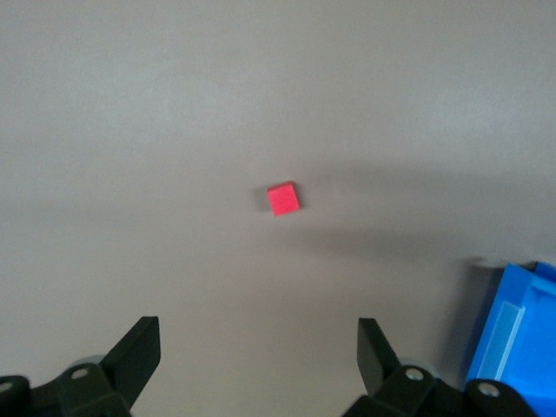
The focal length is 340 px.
lens-to-red cube distance: 44 cm.
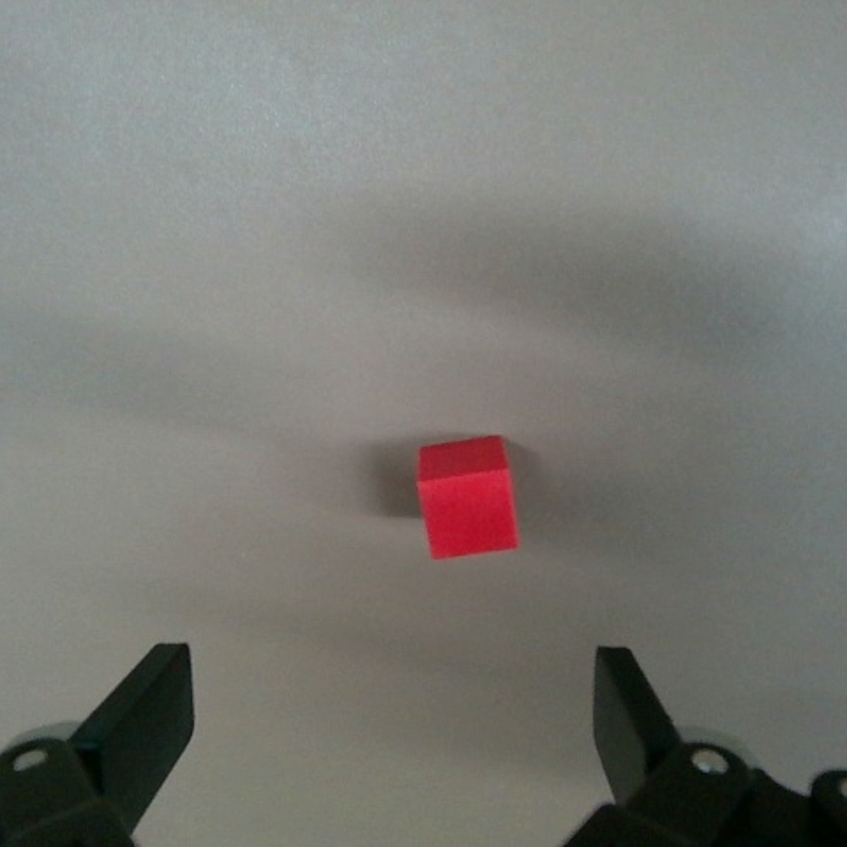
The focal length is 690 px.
lens-to-red cube distance: 24 cm.
